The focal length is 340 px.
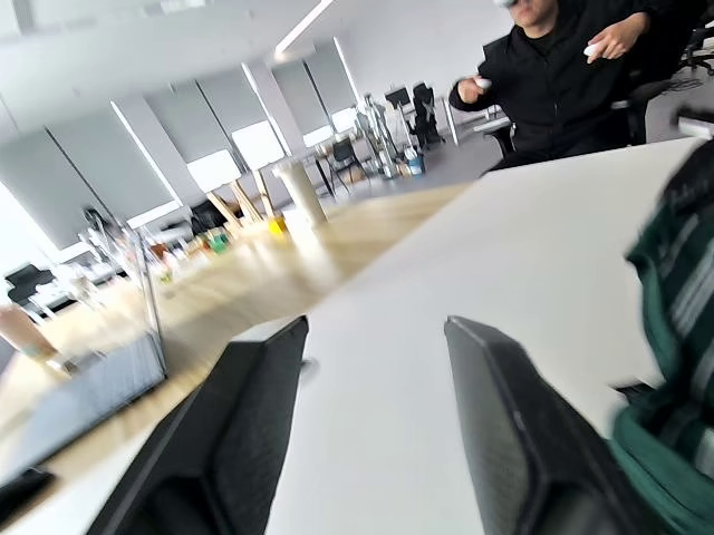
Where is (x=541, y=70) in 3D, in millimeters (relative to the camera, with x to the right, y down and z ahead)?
(668, -833, 1279)

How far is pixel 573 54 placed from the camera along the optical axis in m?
1.200

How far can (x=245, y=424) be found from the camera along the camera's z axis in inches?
2.51

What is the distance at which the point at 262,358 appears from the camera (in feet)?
0.239

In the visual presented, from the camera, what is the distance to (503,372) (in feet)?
0.220

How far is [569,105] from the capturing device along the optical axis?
50.98 inches

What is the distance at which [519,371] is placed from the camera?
0.068 metres

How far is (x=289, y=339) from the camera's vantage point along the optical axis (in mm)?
91

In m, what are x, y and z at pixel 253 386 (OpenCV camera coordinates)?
(-0.022, 0.019, 0.067)

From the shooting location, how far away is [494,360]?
70 mm

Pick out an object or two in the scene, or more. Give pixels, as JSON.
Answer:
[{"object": "shirt", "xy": [669, 367]}]
